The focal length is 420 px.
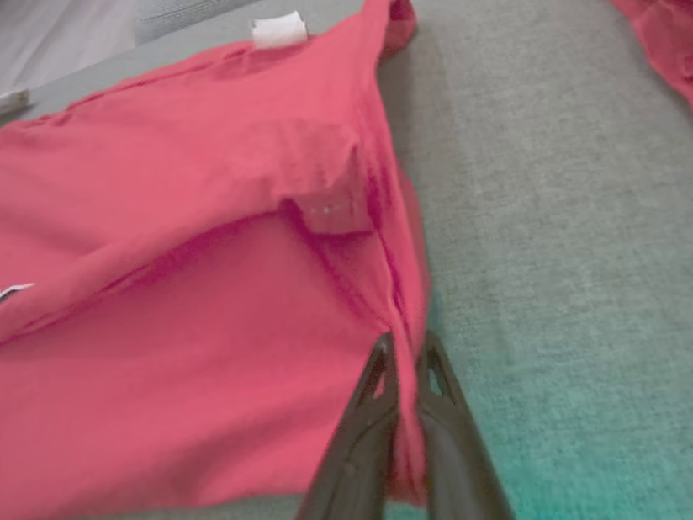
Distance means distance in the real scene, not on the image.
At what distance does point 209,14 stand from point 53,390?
44.5 centimetres

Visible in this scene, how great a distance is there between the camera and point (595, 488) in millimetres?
84

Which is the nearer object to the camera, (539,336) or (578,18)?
(539,336)

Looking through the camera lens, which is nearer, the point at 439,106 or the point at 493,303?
the point at 493,303

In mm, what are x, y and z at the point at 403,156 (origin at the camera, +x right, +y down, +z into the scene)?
(21, -38, 157)

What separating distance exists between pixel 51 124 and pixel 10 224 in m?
0.07

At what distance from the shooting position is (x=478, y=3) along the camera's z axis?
20.6 centimetres

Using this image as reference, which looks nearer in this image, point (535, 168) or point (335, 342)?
point (335, 342)

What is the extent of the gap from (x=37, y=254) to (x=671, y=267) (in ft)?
0.75

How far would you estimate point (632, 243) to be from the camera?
0.11 m

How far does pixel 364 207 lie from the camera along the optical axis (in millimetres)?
127

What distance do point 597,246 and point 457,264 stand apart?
0.04 metres

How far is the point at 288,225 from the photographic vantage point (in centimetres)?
13.3

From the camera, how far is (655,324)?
0.323ft

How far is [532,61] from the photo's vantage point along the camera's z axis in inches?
6.60

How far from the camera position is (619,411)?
91mm

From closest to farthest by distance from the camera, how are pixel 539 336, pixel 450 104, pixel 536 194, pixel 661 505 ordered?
pixel 661 505 < pixel 539 336 < pixel 536 194 < pixel 450 104

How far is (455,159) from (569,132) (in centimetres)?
4.0

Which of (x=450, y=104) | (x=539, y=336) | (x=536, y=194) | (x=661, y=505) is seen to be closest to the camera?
(x=661, y=505)

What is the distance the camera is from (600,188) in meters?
0.12

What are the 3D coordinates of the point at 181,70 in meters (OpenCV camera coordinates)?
(-0.082, -0.094, 0.230)

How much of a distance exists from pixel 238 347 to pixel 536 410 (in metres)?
0.09

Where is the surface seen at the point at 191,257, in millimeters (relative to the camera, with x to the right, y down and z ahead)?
(-49, 0, 141)
